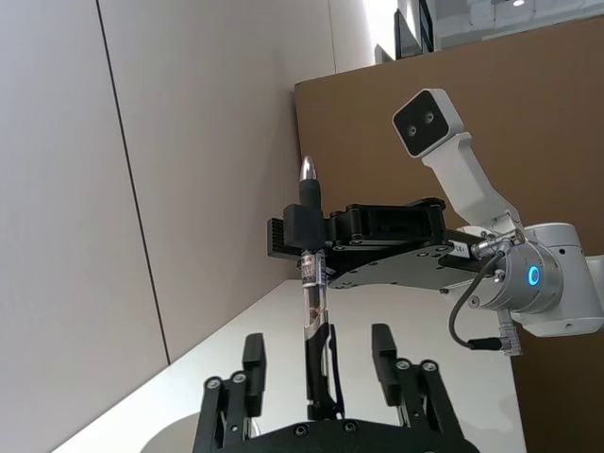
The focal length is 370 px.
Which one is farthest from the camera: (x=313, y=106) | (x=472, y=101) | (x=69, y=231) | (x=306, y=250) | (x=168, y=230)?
(x=313, y=106)

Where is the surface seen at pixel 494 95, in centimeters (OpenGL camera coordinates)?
(38.9, 25.6, -75.4)

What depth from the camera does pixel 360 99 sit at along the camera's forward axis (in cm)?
88.4

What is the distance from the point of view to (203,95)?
69.0 centimetres

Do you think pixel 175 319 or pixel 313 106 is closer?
pixel 175 319

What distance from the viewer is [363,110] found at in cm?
88.5

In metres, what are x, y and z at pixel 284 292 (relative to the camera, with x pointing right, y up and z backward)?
(-0.046, -0.170, -0.890)

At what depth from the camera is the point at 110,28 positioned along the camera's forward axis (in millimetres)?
513

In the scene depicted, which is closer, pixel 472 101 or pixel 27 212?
pixel 27 212

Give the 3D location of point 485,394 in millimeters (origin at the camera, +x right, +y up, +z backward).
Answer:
(228, -218, -462)

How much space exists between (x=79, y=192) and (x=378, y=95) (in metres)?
0.66

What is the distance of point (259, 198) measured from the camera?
0.87 m

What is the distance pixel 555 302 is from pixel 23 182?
0.53 meters

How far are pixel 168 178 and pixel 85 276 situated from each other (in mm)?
205

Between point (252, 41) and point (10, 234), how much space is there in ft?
2.13

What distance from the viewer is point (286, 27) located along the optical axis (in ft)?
3.33

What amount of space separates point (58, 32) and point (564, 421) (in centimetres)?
113.3

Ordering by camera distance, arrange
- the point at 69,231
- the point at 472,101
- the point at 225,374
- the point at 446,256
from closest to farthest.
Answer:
the point at 446,256 → the point at 69,231 → the point at 225,374 → the point at 472,101

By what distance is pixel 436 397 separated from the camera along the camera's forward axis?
0.14 m

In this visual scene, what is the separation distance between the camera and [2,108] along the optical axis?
39.4 centimetres

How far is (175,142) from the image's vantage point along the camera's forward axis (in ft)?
2.05

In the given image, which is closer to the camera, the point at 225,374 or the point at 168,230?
the point at 225,374

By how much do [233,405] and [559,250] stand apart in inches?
10.80
